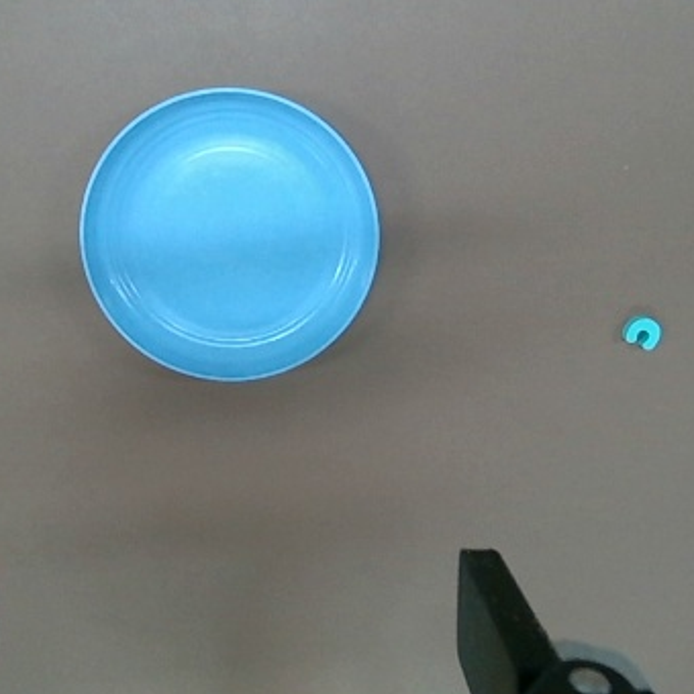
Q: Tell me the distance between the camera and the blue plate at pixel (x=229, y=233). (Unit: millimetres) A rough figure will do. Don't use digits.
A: five hundred forty millimetres
